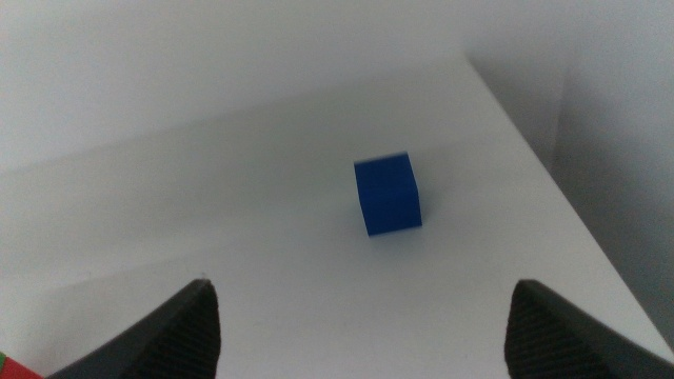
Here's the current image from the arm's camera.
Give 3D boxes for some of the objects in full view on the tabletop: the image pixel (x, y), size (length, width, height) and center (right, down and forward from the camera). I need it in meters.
- blue cube: [387, 187], [0.047, 0.045, 0.050], [0.045, 0.008, 0.418] m

